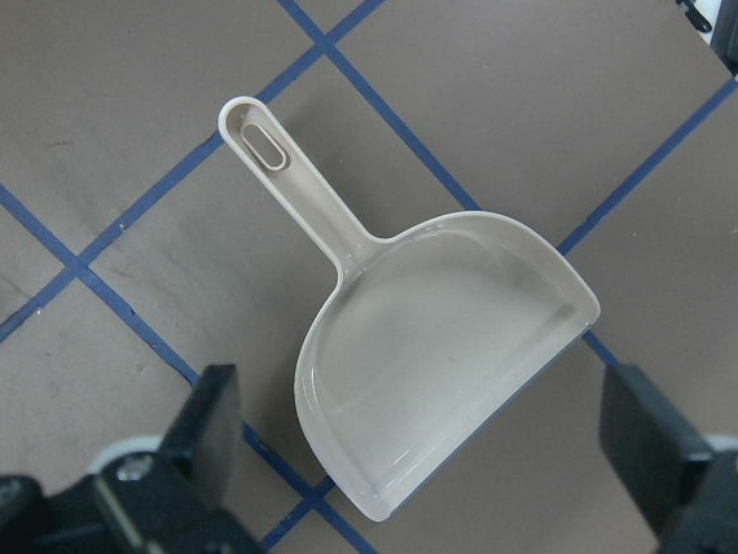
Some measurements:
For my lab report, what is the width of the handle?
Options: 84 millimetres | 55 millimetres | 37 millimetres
37 millimetres
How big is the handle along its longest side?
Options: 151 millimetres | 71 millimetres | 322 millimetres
151 millimetres
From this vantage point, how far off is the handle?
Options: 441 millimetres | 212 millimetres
441 millimetres
